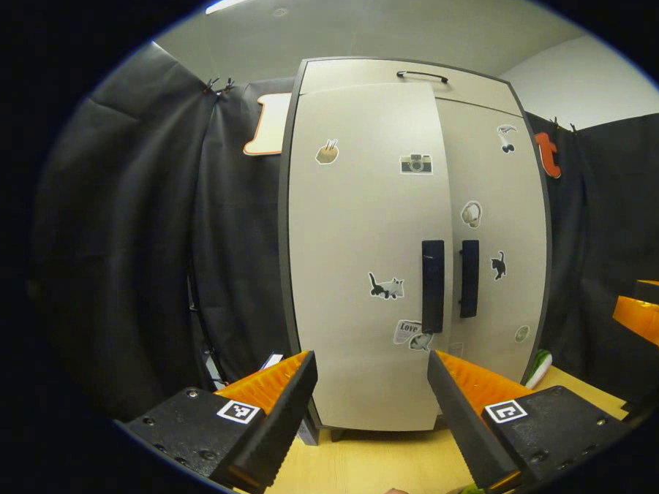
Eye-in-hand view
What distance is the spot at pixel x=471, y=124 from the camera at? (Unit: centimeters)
32.9 centimeters from the camera.
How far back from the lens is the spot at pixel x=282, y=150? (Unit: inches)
14.6 inches from the camera.
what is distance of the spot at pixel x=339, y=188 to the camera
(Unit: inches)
I'd estimate 14.1 inches.
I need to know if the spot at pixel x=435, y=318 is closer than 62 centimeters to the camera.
Yes
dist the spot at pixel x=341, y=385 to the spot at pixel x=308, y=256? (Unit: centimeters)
Around 27.8 centimeters, point to point.
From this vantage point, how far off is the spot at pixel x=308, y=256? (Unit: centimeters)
Around 36.7 centimeters.
